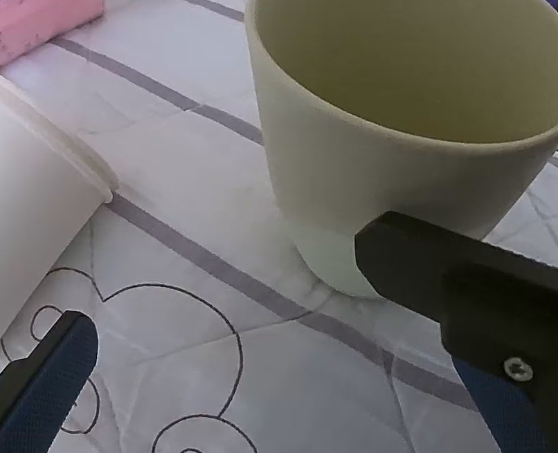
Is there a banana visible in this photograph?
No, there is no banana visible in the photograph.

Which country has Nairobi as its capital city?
Nairobi is the capital city of Kenya.

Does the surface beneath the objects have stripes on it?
Yes, the surface has grey stripes on it.

Depth reading at the white quilted bed cover at pixel (x=212, y=429)? A rough figure will do. Spell it out.
One hundred thirty-one millimetres.

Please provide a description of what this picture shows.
The picture shows a cream-coloured cup close to a dark gripper on a white surface with grey stripes and a line drawing, with a white object at the left and part of a pink object in the top left corner.

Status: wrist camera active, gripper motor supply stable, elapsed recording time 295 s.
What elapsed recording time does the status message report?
295 s

Say which is more distant from the camera: the spot at pixel (x=219, y=158) or the spot at pixel (x=336, y=286).
The spot at pixel (x=219, y=158).

Which object, the spot at pixel (x=409, y=6) or the spot at pixel (x=290, y=273), has more distance to the camera?
The spot at pixel (x=290, y=273).

